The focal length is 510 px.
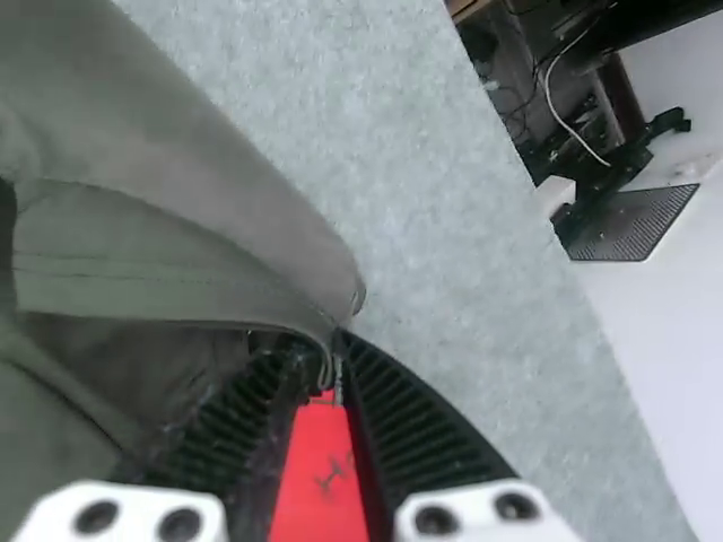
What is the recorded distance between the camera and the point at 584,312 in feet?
1.353

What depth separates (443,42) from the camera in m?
0.348

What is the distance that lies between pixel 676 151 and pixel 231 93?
1195mm

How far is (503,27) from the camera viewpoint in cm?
128.6

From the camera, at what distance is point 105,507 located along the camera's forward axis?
0.246 ft

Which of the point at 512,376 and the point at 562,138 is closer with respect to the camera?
the point at 512,376

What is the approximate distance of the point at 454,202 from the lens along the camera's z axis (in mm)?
353

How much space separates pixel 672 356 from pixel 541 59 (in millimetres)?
886

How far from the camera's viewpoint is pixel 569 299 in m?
0.405

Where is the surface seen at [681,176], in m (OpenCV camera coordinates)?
(0.676, -0.183, 1.066)

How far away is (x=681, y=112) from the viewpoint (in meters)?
1.227

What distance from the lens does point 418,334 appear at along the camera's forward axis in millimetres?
339

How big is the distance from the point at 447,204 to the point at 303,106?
0.386 ft

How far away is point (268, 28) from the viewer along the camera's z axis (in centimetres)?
29.1

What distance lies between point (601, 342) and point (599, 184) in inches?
35.07

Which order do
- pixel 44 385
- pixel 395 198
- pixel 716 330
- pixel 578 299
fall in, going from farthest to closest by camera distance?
pixel 716 330 → pixel 578 299 → pixel 395 198 → pixel 44 385

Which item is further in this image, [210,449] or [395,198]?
[395,198]

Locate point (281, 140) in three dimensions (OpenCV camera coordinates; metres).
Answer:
(-0.042, -0.071, 0.294)

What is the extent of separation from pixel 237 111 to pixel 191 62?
0.033 metres

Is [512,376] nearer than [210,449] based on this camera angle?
No

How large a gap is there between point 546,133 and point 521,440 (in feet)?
3.734

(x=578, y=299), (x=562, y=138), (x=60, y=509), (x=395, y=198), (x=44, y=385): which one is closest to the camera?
(x=60, y=509)

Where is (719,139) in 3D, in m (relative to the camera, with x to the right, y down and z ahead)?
(0.782, -0.270, 1.101)
